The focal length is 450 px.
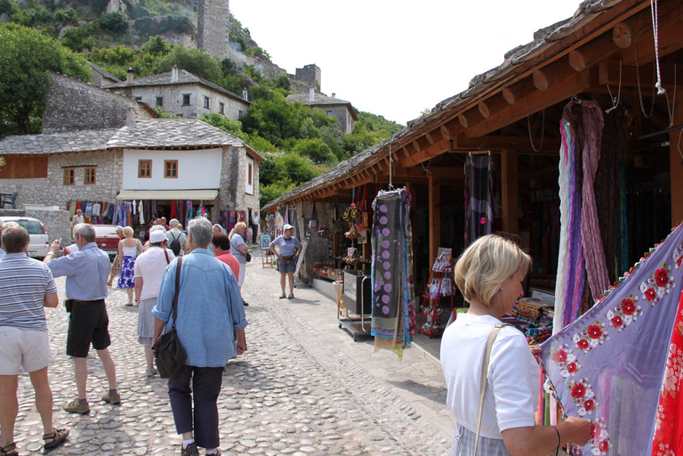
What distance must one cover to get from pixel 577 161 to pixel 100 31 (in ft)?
231

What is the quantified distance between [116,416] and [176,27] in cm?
7066

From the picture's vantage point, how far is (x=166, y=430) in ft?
12.3

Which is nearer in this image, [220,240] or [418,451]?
[418,451]

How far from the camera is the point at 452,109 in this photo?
4215mm

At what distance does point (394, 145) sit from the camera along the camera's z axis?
6.02 metres

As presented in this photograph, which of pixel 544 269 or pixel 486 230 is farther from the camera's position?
pixel 544 269

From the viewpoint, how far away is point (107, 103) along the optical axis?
28359mm

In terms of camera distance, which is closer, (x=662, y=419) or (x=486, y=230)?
(x=662, y=419)

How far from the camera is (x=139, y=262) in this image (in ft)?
17.1

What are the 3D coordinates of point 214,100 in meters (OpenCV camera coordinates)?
(-11.94, -12.02, 42.59)

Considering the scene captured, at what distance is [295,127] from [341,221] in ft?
118

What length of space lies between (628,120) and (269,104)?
148ft

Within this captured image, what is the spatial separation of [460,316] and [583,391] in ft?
4.06

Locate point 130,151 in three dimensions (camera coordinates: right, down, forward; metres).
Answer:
(-11.01, -3.96, 23.56)

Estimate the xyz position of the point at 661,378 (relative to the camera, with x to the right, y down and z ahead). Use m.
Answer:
(1.47, 0.69, 2.08)

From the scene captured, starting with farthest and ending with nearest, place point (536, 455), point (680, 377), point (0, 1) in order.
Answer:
point (0, 1), point (680, 377), point (536, 455)

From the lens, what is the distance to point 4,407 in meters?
3.21

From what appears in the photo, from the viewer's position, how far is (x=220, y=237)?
18.6ft

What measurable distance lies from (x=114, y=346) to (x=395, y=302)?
3.95 meters

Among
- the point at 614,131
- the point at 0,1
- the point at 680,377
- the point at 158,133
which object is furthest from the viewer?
the point at 0,1

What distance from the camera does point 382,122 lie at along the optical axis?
257ft

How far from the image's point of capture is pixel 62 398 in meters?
4.35
